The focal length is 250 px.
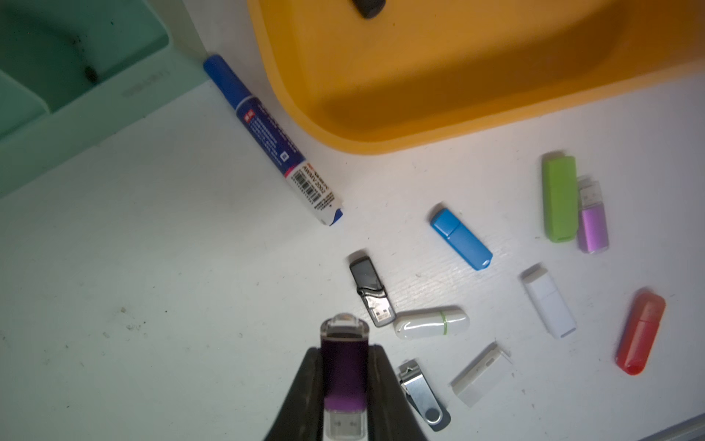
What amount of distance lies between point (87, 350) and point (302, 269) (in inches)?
7.75

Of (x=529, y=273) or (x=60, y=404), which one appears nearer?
(x=529, y=273)

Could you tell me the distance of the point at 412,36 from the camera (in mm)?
164

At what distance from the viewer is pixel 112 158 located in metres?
0.181

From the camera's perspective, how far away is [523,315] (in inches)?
7.83

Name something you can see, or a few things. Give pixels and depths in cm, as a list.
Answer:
- purple usb flash drive (343, 366): 8.2 cm
- table (152, 267): 19.6 cm

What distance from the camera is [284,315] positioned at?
202 mm

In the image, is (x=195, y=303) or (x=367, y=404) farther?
(x=195, y=303)

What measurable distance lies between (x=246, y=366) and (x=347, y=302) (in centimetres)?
10.2

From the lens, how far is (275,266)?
0.195 meters

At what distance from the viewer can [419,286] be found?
196 millimetres

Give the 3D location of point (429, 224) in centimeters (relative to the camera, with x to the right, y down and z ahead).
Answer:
(6.1, 0.5, 18.8)

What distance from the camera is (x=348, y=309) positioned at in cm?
20.0

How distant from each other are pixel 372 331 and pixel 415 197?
10.7 cm

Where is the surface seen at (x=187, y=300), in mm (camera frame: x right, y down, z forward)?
(-132, 62, 200)

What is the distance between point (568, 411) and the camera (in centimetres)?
21.3

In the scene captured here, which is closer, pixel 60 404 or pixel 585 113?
pixel 585 113

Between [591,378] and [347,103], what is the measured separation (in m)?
0.290
